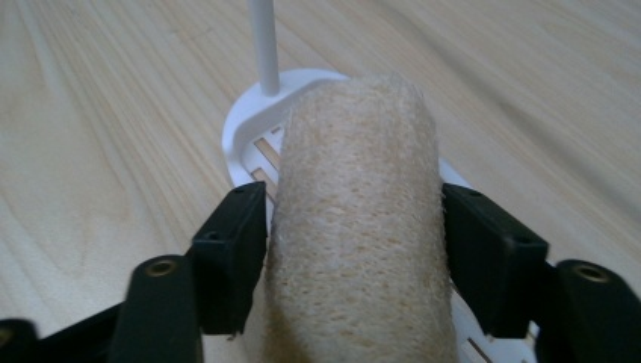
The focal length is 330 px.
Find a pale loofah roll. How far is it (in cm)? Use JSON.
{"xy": [357, 280], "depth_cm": 5.9}
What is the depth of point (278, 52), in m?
0.166
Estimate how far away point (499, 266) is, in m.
0.066
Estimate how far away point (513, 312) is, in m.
0.067
